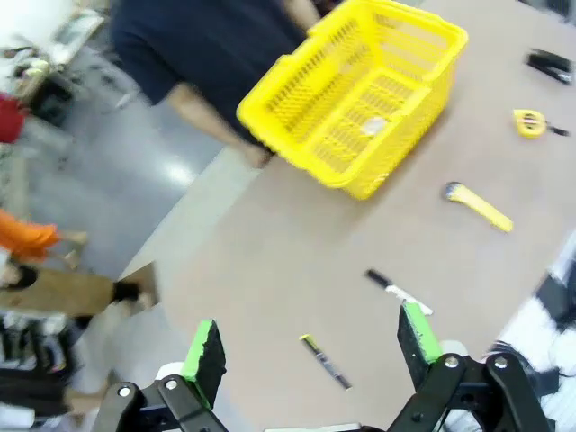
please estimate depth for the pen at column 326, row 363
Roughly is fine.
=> Around 22 inches.
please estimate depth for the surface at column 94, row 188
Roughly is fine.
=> Around 97 inches.
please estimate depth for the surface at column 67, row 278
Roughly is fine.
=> Around 58 inches.
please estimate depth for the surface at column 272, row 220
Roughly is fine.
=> Around 27 inches.
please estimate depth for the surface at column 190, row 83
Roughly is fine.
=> Around 27 inches.
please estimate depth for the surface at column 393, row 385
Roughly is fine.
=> Around 20 inches.
